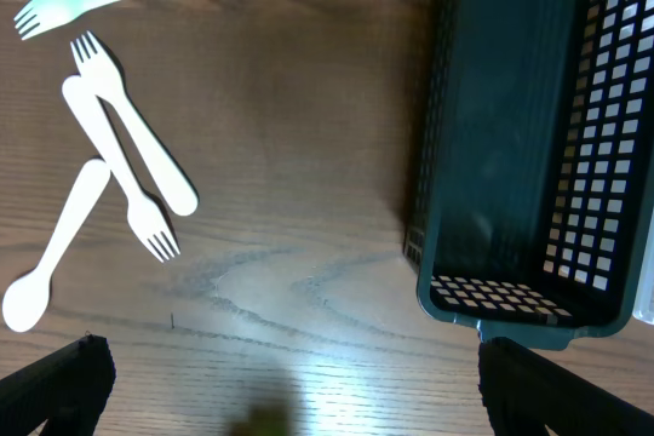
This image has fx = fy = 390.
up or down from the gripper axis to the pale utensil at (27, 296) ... down
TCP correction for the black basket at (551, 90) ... right 20 centimeters; up 3 centimeters
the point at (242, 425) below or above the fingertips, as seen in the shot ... below
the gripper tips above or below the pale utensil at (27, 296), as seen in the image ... below
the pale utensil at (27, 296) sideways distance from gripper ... left 22 centimeters
